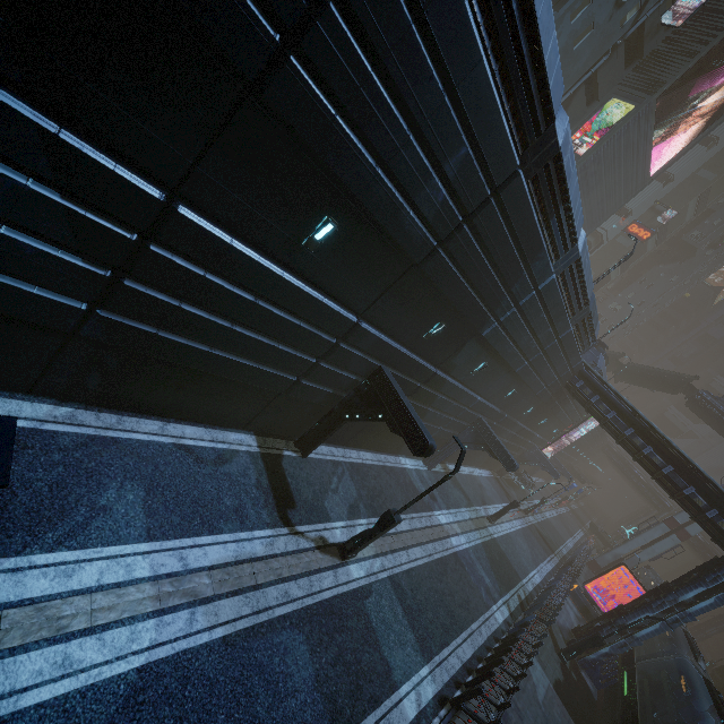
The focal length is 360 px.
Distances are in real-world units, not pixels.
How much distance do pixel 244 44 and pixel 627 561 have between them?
51354 millimetres

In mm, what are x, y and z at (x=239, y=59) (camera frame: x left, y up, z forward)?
(1874, 4621, 5527)

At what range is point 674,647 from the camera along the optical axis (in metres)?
22.6

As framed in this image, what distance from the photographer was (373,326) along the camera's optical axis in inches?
483

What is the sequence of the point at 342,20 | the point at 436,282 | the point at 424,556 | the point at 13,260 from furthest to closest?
1. the point at 424,556
2. the point at 436,282
3. the point at 13,260
4. the point at 342,20

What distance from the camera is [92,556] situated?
7.21 m

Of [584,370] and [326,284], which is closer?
[326,284]

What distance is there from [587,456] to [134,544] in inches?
3023

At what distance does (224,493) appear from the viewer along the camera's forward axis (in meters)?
10.6

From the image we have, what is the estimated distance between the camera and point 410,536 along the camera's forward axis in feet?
54.5

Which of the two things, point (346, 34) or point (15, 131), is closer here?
point (15, 131)

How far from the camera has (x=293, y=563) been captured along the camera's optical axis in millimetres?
10703

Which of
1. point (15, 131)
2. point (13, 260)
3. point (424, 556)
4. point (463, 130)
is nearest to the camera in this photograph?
point (15, 131)

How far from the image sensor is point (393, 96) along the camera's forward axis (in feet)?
23.2

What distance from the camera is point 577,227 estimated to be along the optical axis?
44.8 ft

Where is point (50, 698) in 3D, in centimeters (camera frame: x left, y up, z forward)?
(481, -519, 559)

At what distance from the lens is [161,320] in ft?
26.9

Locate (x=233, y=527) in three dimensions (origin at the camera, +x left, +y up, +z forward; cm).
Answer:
(356, -460, 1005)

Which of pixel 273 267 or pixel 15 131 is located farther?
pixel 273 267

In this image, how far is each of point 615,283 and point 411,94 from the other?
7886 cm

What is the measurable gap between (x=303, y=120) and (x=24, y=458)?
8729 mm

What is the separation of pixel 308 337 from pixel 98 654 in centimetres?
788

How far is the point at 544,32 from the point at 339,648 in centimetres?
1591
